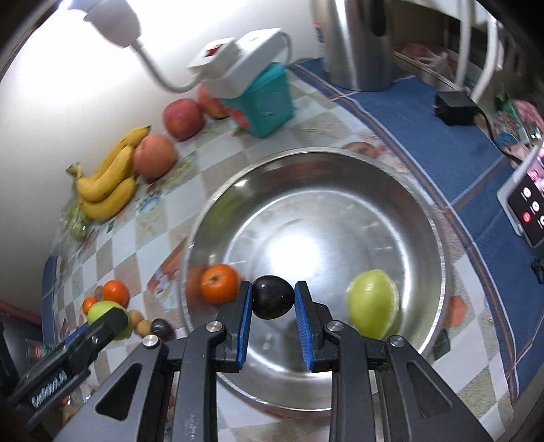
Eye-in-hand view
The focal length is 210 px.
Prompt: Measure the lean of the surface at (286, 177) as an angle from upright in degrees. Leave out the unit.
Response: 37

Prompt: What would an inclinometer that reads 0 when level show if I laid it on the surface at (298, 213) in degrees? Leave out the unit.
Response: 0

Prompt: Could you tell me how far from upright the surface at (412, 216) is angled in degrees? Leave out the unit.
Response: 31

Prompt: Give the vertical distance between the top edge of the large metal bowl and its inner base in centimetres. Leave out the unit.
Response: 3.2

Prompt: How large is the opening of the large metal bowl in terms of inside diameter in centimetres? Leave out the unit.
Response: 21.7

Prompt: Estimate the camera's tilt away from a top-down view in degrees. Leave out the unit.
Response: 30

